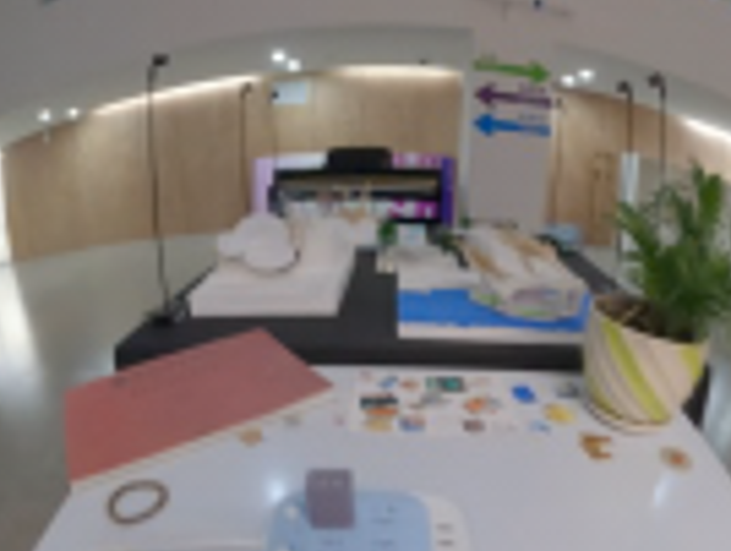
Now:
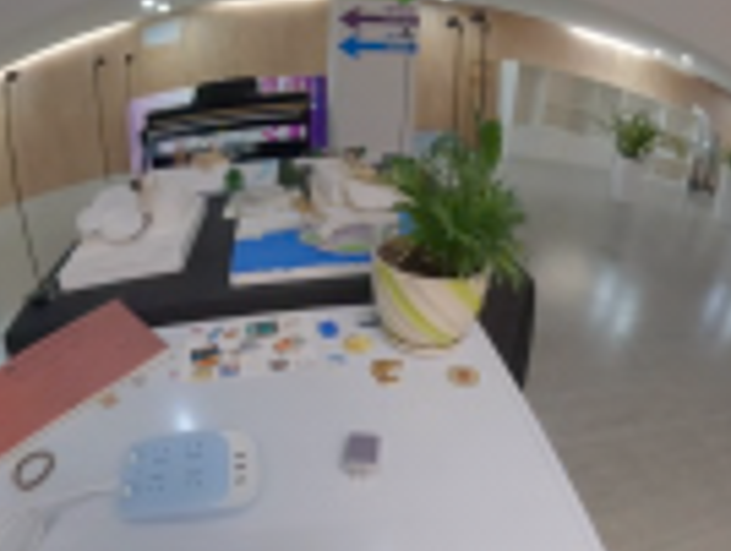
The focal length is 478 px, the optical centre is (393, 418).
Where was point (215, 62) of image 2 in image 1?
[344, 131]
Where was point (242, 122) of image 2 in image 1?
[374, 192]
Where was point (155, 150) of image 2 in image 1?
[283, 209]
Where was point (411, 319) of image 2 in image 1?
[634, 386]
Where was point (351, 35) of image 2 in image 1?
[486, 112]
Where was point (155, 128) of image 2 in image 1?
[283, 187]
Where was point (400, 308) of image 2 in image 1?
[624, 373]
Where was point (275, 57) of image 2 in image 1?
[404, 132]
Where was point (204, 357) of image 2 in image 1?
[378, 406]
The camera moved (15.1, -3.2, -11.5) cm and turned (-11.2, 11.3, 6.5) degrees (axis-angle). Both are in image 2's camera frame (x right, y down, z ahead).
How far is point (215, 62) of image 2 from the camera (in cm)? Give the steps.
Match in image 1: (344, 131)
Lens distortion: too large to triangulate
Estimated depth ~ 375.3 cm
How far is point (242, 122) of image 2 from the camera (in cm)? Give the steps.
Match in image 1: (374, 192)
Lens distortion: too large to triangulate
Estimated depth ~ 302.0 cm
